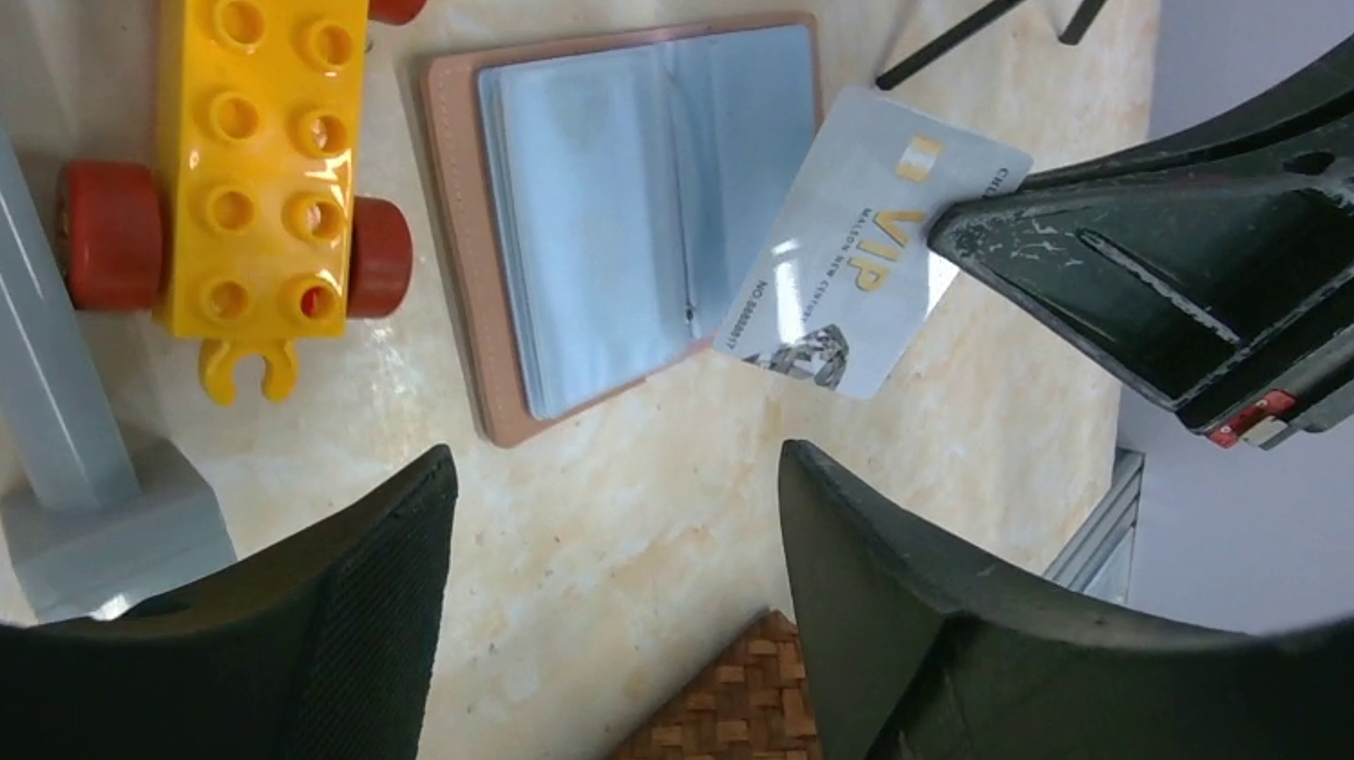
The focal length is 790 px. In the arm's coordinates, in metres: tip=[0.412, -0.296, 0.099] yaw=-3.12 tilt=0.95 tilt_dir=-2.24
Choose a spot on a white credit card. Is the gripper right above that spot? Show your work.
White credit card: pixel (842, 294)
Going straight down, the gripper lands at: (424, 388)
Gap right in the picture ≈ 0.100 m
Gap up in the picture ≈ 0.024 m
Picture right, in the arm's axes = (cos(yaw), sin(yaw)) = (cos(-3.12), sin(-3.12)) = (-1.000, -0.022)
Picture up, in the arm's axes = (-sin(yaw), cos(yaw)) = (0.022, -1.000)
Move = gap right × picture right + gap up × picture up = 0.100 × (-1.000, -0.022) + 0.024 × (0.022, -1.000) = (-0.099, -0.026) m
Target = tip + move = (0.412, -0.296) + (-0.099, -0.026) = (0.313, -0.322) m
Length of the move = √((-0.099)² + (-0.026)²) = 0.102 m
Lined up (within 0.02 m)? 0.102 ≥ 0.02, so no
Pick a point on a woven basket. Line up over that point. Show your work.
Woven basket: pixel (730, 739)
Going straight down, the gripper lands at: (424, 388)
Gap right in the picture ≈ 0.105 m
Gap up in the picture ≈ -0.145 m
Picture right, in the arm's axes = (cos(yaw), sin(yaw)) = (cos(-3.12), sin(-3.12)) = (-1.000, -0.022)
Picture up, in the arm's axes = (-sin(yaw), cos(yaw)) = (0.022, -1.000)
Move = gap right × picture right + gap up × picture up = 0.105 × (-1.000, -0.022) + (-0.145) × (0.022, -1.000) = (-0.108, 0.143) m
Target = tip + move = (0.412, -0.296) + (-0.108, 0.143) = (0.304, -0.153) m
Length of the move = √((-0.108)² + 0.143²) = 0.179 m
Lined up before moving (within 0.02 m)? 0.179 ≥ 0.02, so no
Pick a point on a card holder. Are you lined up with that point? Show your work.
Card holder: pixel (645, 140)
Going straight down, the gripper lands at: (424, 388)
Gap right in the picture ≈ 0.066 m
Gap up in the picture ≈ 0.067 m
Picture right, in the arm's axes = (cos(yaw), sin(yaw)) = (cos(-3.12), sin(-3.12)) = (-1.000, -0.022)
Picture up, in the arm's axes = (-sin(yaw), cos(yaw)) = (0.022, -1.000)
Move = gap right × picture right + gap up × picture up = 0.066 × (-1.000, -0.022) + 0.067 × (0.022, -1.000) = (-0.065, -0.068) m
Target = tip + move = (0.412, -0.296) + (-0.065, -0.068) = (0.347, -0.364) m
Length of the move = √((-0.065)² + (-0.068)²) = 0.094 m
Lined up (within 0.02 m)? 0.094 ≥ 0.02, so no
